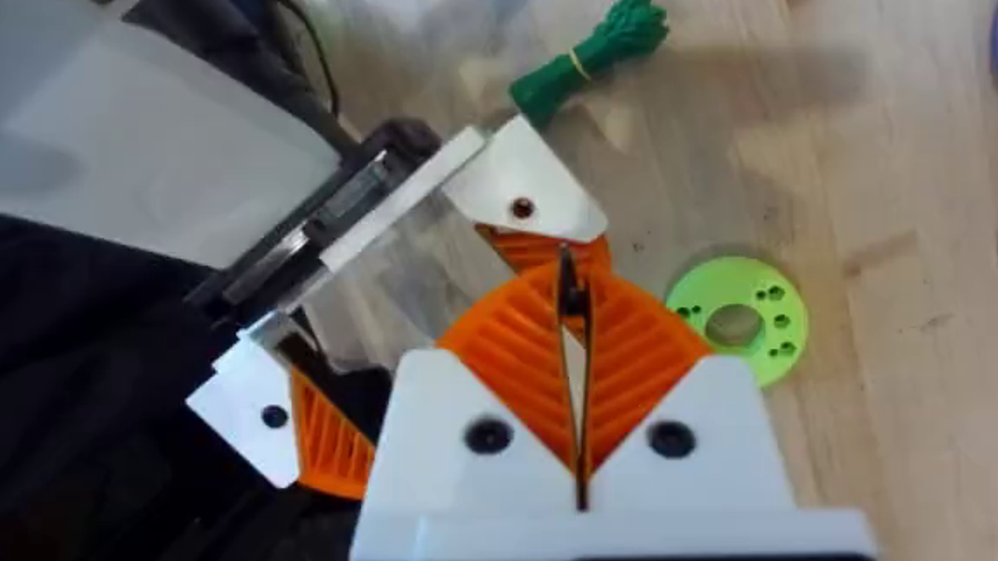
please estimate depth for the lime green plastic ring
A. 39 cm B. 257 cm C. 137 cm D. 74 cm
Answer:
A. 39 cm
